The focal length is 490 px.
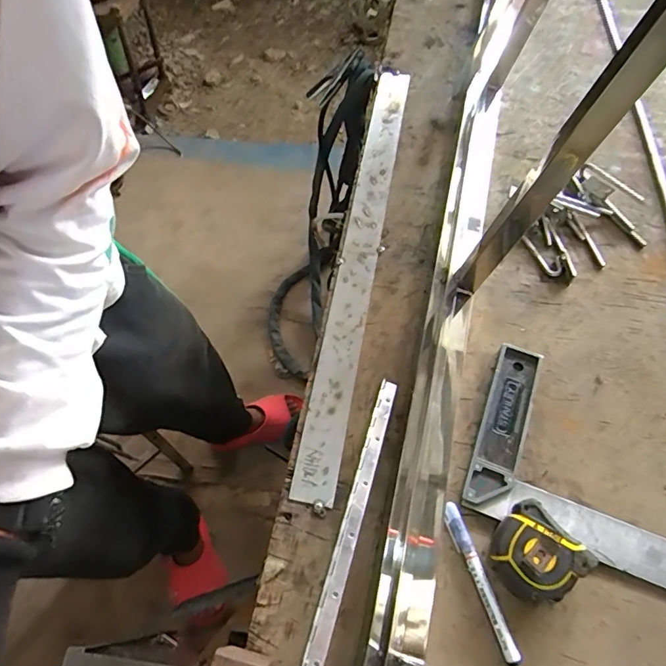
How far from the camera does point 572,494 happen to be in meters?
0.49

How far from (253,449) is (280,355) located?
277mm

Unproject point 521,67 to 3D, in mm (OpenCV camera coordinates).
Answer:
(309, -438, 813)

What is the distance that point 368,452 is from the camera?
0.49 m

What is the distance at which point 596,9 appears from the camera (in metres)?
0.89

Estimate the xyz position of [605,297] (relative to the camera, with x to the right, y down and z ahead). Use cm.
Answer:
(33.4, -4.3, 60.8)

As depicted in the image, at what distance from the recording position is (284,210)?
5.437 feet

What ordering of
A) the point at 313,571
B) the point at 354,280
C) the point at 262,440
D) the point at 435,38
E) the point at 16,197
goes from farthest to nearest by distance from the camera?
the point at 262,440 → the point at 435,38 → the point at 354,280 → the point at 313,571 → the point at 16,197

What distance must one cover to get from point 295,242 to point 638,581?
4.152 feet

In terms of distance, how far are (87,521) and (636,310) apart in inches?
27.83

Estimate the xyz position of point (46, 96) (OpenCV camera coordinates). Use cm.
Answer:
(-13.0, -10.7, 21.6)

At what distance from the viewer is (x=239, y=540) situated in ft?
3.77

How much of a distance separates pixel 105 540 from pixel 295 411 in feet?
2.29

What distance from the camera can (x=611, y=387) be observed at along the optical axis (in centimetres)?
55.2

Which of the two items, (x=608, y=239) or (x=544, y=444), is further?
(x=608, y=239)

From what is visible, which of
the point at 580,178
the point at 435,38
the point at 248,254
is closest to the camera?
the point at 580,178

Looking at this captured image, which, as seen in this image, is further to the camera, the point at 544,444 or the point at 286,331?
the point at 286,331

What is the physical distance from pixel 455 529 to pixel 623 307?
35.0 centimetres

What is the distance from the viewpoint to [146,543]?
0.73 metres

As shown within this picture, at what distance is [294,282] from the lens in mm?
1477

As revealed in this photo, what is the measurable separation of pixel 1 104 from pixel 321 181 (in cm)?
114.8

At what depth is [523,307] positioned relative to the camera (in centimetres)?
59.7

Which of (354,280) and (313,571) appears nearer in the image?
(313,571)
